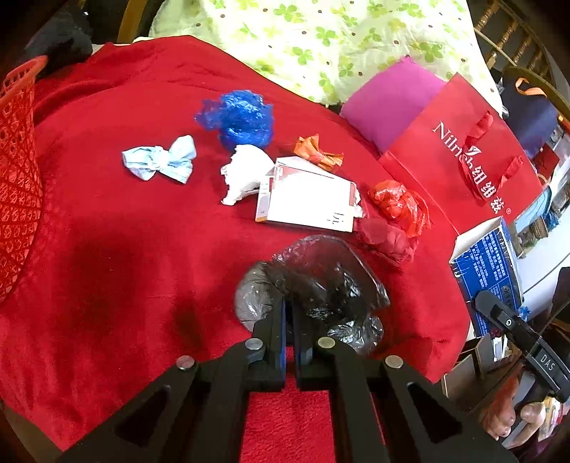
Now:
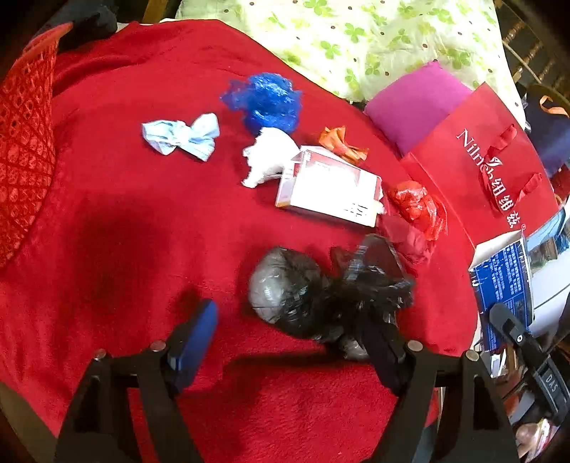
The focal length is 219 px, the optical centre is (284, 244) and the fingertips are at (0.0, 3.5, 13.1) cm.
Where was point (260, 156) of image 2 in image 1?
[236, 175]
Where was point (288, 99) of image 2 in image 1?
[259, 114]
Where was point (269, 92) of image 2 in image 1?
[240, 110]
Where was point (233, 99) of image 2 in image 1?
[207, 120]
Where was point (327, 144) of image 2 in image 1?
[302, 153]
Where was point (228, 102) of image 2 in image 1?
[203, 122]
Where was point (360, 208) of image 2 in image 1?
[336, 216]
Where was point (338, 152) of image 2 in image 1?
[314, 161]
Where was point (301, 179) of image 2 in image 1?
[277, 194]
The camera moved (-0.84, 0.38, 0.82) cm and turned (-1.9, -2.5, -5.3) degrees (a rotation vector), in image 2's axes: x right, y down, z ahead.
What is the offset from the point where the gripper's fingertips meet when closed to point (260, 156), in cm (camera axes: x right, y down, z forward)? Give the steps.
In image 1: (236, 175)
Lens distortion: small
With the camera's turn undone = (236, 175) rotated by (1.9, 2.5, 5.3) degrees = (252, 164)
Disparity in x = 252 - 260 = -8 px, too small to triangulate
Depth by eye ≈ 18.9 cm
Right of the camera ≈ -2.3 cm
Down from the camera ≈ -8.1 cm
Offset = (right, down, depth) - fingertips = (-2.3, -8.1, 18.9) - (0.0, 3.5, 13.1) = (-2.3, -11.6, 5.8) cm
If I closed now, would that point be between the fingertips? no
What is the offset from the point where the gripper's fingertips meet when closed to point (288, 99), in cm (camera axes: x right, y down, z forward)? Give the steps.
In image 1: (259, 114)
Lens distortion: too large to triangulate
Depth by eye ≈ 19.3 cm
Right of the camera ≈ 0.4 cm
Down from the camera ≈ -15.3 cm
Offset = (right, down, depth) - fingertips = (0.4, -15.3, 19.3) - (0.0, 3.5, 13.1) = (0.4, -18.8, 6.2) cm
If I closed now, would that point be between the fingertips? no
